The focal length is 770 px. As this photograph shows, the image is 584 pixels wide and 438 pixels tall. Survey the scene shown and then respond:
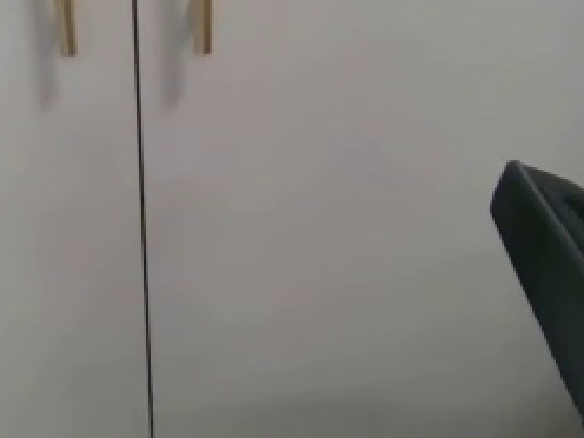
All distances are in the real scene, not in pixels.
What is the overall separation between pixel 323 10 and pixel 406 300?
0.238 meters

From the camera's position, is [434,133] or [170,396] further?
[170,396]

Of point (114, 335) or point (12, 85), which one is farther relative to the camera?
point (114, 335)

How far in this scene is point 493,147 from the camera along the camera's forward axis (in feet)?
1.753

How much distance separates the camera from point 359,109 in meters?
0.502

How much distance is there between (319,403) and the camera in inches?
25.64

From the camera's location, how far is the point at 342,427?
0.673 m

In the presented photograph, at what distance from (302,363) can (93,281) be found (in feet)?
0.601

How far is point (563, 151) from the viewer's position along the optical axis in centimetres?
54.6

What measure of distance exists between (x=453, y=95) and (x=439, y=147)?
1.46 inches

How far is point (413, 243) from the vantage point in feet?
1.868

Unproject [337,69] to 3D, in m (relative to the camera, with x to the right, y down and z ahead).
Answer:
(0.026, -0.091, 0.484)

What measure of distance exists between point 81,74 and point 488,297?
1.135 ft

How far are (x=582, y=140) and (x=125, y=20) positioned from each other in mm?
308

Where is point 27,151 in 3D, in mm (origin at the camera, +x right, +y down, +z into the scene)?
(-170, -43, 477)

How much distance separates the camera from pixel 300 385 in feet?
2.084

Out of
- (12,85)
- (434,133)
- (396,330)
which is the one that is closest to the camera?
(12,85)

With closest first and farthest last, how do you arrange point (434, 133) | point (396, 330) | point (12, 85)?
point (12, 85), point (434, 133), point (396, 330)

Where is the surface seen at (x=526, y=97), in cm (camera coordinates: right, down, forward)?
(14.4, -7.6, 51.8)

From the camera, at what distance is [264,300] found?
0.577 metres

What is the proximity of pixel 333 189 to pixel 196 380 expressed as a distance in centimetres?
19.9

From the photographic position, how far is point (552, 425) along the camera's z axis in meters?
0.711

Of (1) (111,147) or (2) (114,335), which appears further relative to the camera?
(2) (114,335)
